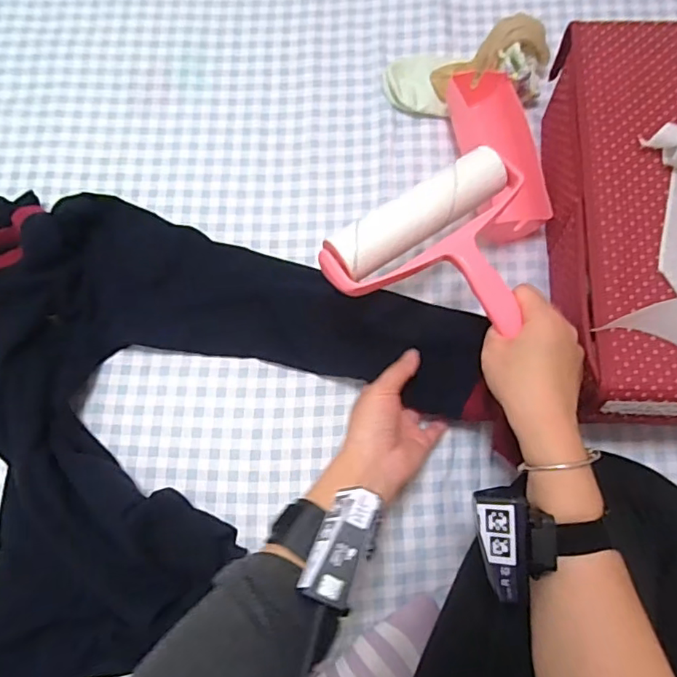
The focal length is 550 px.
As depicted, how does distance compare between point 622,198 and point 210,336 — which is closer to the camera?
point 622,198

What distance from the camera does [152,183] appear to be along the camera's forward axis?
596 mm

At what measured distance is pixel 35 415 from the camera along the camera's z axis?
1.564 feet

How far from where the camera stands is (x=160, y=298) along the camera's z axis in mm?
547

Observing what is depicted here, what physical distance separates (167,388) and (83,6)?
47.9 centimetres

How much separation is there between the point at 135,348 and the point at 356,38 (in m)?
0.425

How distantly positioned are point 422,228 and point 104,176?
1.188ft

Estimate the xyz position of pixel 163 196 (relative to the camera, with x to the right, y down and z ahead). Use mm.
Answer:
(-180, -145, 589)

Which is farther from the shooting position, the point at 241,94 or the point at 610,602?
the point at 241,94

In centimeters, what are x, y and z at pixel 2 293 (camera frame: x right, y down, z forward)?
(-30.2, -3.8, 51.4)

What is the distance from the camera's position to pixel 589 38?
1.577ft

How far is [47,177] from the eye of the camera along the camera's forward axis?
1.990ft

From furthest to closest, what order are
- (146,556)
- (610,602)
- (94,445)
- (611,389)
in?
(94,445) > (146,556) > (611,389) > (610,602)

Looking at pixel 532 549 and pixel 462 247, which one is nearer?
pixel 532 549

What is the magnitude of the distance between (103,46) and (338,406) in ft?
1.641

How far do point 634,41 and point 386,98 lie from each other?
0.242m

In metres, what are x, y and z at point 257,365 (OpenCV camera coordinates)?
(-0.076, 0.027, 0.526)

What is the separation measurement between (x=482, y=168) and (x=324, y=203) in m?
0.184

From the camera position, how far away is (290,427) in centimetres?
50.6

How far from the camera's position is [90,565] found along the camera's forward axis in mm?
440

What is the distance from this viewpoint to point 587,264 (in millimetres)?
429

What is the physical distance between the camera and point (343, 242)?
1.400 ft

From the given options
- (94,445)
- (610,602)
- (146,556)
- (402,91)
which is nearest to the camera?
(610,602)
